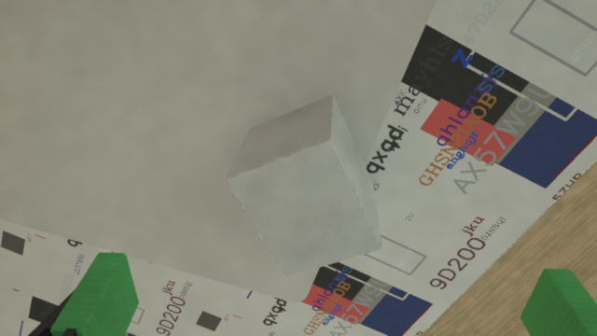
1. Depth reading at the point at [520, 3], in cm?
21.8cm.
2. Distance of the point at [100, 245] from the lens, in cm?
33.1cm.
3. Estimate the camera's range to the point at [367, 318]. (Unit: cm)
34.6cm.
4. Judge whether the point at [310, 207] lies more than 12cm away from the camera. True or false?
True.
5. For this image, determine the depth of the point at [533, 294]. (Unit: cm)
10.8cm.
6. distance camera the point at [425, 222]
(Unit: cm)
29.3cm.
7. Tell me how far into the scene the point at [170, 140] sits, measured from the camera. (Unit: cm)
27.7cm.
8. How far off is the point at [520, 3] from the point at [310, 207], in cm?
16.1cm.
